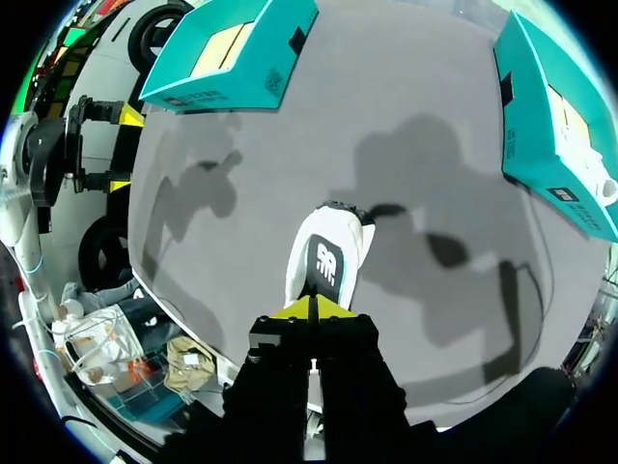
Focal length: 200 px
- Please compare the point at (158, 247) and the shoe seen at (328, 255) and say which is nearer to the camera.
- Looks like the shoe seen at (328, 255).
- Find the distance between the point at (253, 352) and the camera. Use millimetres.
- Around 66 mm.
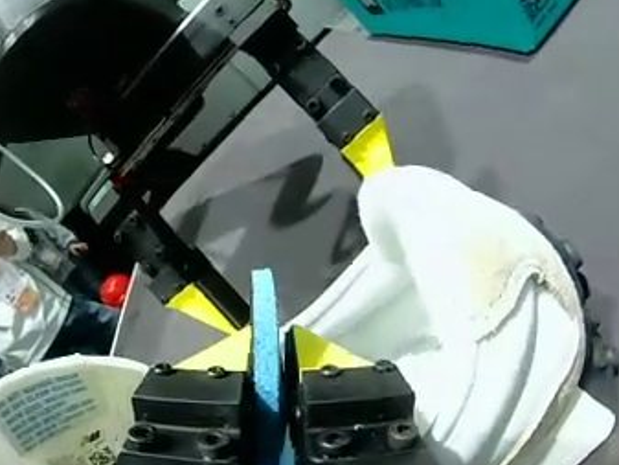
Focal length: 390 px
- Please compare the point at (78, 102) and the point at (267, 146) and say which is nearer to the camera.
- Looks like the point at (78, 102).
- Find the distance between the point at (146, 432) and the camera. Use millimetres.
- Around 69 mm.
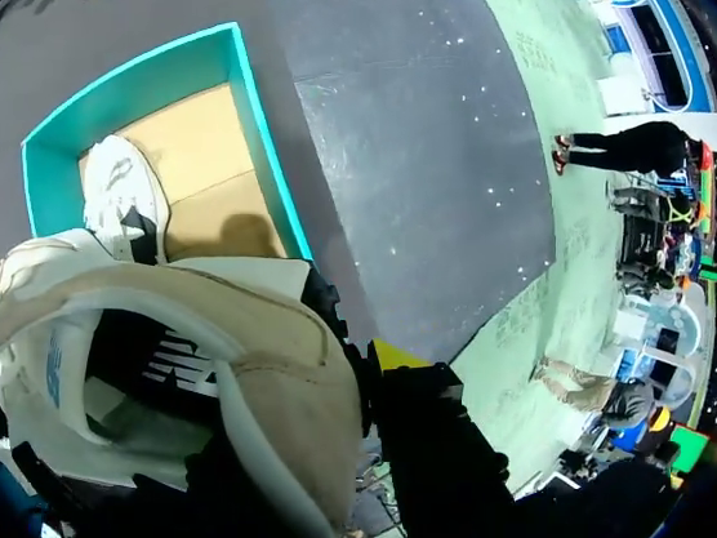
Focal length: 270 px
- Please compare the point at (516, 65) and the point at (562, 310) and say which is nearer to the camera.
- Looks like the point at (516, 65).
- Find the distance between the point at (480, 319) and the camera. Use millimetres.
- Around 1687 mm.
